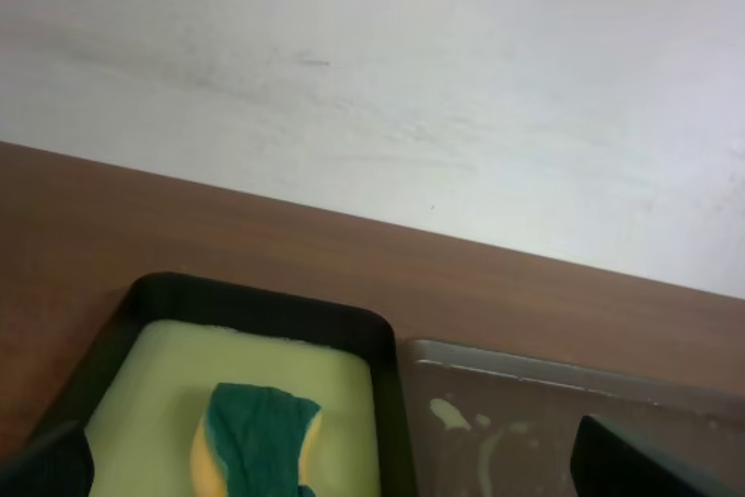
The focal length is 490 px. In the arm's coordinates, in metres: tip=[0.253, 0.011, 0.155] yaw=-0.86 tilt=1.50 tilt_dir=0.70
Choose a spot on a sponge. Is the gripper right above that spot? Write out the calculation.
Sponge: pixel (259, 428)
Where the gripper would land: below the picture
Error right in the picture ≈ -0.011 m
Error up in the picture ≈ 0.123 m
Picture right, in the arm's axes = (cos(yaw), sin(yaw)) = (cos(-0.86), sin(-0.86)) = (0.652, -0.758)
Picture up, in the arm's axes = (-sin(yaw), cos(yaw)) = (0.758, 0.652)
Move = error right × picture right + error up × picture up = -0.011 × (0.652, -0.758) + 0.123 × (0.758, 0.652) = (0.086, 0.089) m
Target = tip + move = (0.253, 0.011) + (0.086, 0.089) = (0.339, 0.100) m
Length of the move = √(0.086² + 0.089²) = 0.124 m
Lined up (within 0.02 m)? 0.124 ≥ 0.02, so no
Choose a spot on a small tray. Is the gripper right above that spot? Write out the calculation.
Small tray: pixel (495, 488)
Where the gripper would land: below the picture
Error right in the picture ≈ 0.143 m
Error up in the picture ≈ 0.133 m
Picture right, in the arm's axes = (cos(yaw), sin(yaw)) = (cos(-0.86), sin(-0.86)) = (0.652, -0.758)
Picture up, in the arm's axes = (-sin(yaw), cos(yaw)) = (0.758, 0.652)
Move = error right × picture right + error up × picture up = 0.143 × (0.652, -0.758) + 0.133 × (0.758, 0.652) = (0.194, -0.022) m
Target = tip + move = (0.253, 0.011) + (0.194, -0.022) = (0.447, -0.011) m
Length of the move = √(0.194² + (-0.022)²) = 0.195 m
Lined up (within 0.02 m)? 0.195 ≥ 0.02, so no
